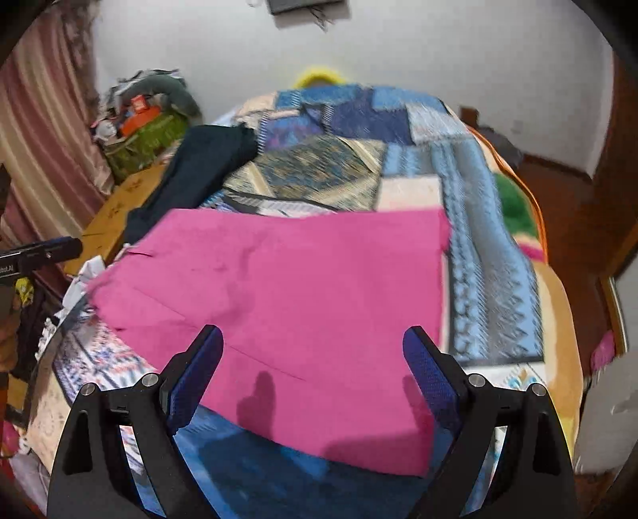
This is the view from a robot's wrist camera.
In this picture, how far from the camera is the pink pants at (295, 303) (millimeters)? It's about 199 millimeters away.
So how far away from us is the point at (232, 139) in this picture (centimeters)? 46.2 centimeters, roughly.
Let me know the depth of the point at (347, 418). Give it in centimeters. Somewhere near 13.1 centimeters.
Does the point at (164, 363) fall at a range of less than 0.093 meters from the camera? no
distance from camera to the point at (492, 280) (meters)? It's about 0.170 meters away.
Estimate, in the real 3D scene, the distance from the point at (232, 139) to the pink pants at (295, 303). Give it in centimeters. Somewhere around 42.9 centimeters.
